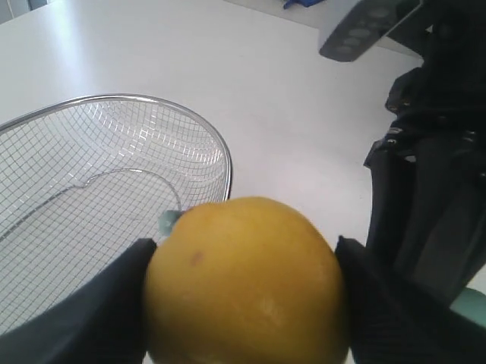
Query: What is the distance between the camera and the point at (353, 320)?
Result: 10.2 cm.
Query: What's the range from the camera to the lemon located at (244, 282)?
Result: 8.5 cm.
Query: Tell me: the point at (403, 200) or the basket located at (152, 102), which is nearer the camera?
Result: The point at (403, 200).
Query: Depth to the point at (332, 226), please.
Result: 35.2 cm.
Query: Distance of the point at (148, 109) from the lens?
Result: 35.3 cm.
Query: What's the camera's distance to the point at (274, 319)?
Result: 8.3 cm.
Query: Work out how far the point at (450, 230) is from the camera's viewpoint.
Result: 13.0 cm.
